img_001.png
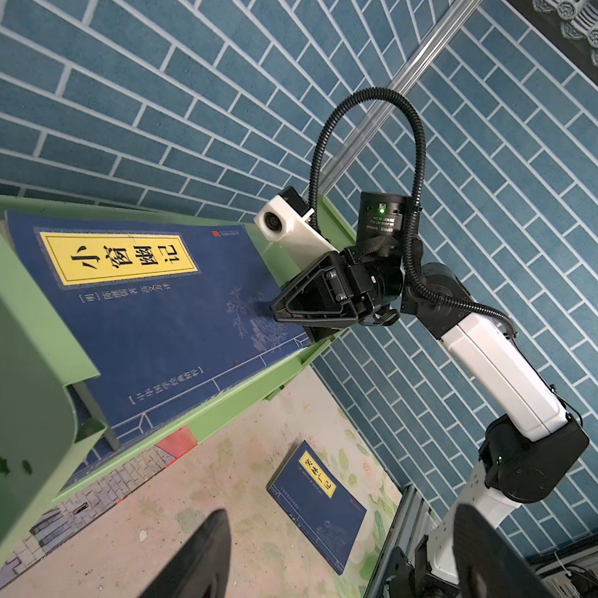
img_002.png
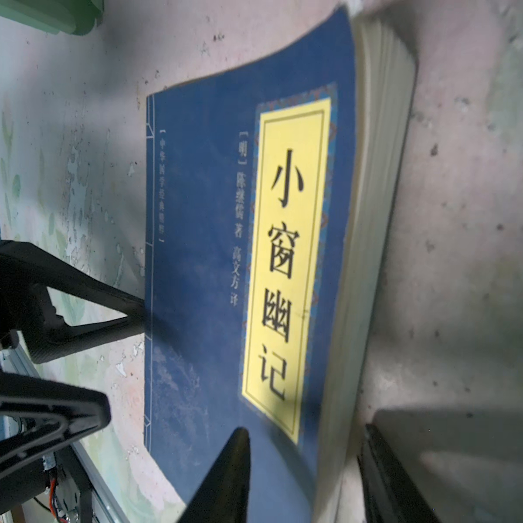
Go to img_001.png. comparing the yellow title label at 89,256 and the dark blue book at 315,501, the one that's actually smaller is the yellow title label.
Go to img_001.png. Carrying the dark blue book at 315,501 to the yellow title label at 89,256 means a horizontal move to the left in the frame.
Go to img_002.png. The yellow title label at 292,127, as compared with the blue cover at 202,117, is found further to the right in the image.
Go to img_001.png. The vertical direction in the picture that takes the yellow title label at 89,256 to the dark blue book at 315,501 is down.
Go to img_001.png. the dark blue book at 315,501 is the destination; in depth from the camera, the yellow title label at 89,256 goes farther
